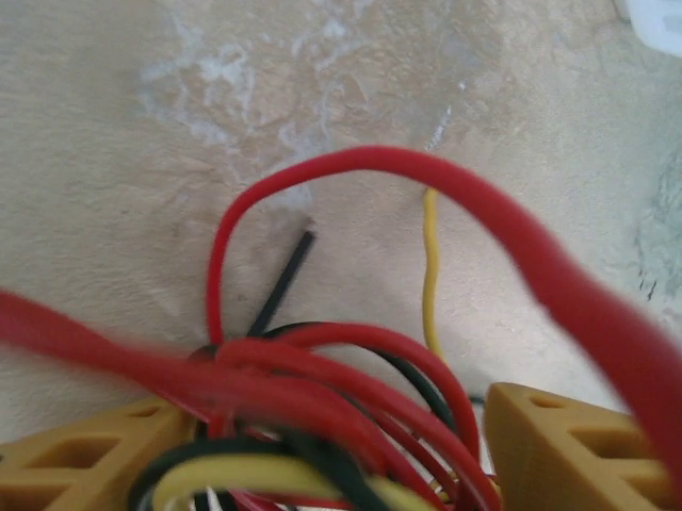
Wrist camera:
The lateral and vertical move bringing the gripper in line with the white basket @ [656, 18] is 9 cm to the right and 8 cm up.
